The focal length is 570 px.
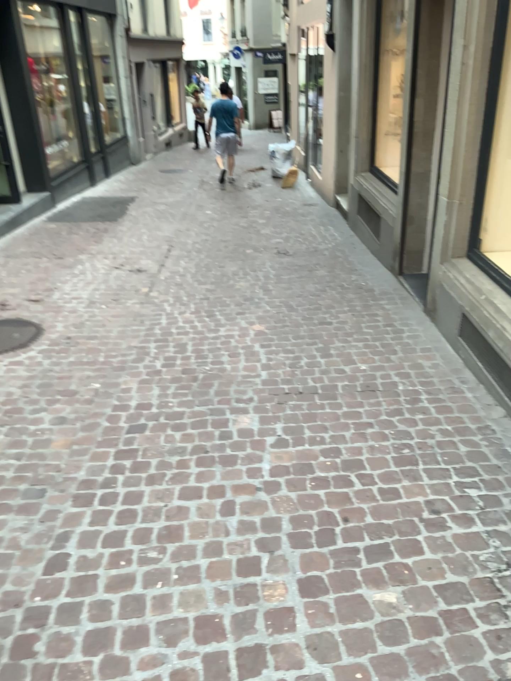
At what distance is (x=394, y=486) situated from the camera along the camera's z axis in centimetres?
235

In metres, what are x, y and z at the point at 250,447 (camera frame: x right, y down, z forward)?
(-0.02, 0.53, 2.68)

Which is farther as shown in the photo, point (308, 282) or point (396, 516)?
point (308, 282)

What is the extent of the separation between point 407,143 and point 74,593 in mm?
3947

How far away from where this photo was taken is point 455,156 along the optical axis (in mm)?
3463

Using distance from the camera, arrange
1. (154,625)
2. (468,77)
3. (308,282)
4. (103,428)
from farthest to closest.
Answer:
(308,282)
(468,77)
(103,428)
(154,625)

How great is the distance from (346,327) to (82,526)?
2.32 metres

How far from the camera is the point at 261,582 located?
1.93 meters

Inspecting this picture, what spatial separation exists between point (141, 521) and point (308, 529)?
2.15 ft

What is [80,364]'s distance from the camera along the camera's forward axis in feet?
12.0

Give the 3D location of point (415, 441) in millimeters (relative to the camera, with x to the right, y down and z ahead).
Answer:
(742, 501, 2641)

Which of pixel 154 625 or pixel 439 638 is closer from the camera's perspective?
pixel 439 638

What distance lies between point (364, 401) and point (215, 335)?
133cm

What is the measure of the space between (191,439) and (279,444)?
431 mm

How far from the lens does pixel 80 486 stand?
2.47 meters

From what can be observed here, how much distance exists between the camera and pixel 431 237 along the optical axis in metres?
4.40

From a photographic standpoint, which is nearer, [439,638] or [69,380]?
[439,638]

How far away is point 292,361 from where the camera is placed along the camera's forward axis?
11.5 ft

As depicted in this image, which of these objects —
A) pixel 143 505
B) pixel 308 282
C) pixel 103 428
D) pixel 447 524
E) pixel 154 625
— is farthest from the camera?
pixel 308 282

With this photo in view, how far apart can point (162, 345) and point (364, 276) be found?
6.62ft

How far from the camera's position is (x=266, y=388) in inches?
126

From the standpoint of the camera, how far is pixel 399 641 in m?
1.69

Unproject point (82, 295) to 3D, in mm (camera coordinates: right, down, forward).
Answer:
(-1469, -323, 4891)
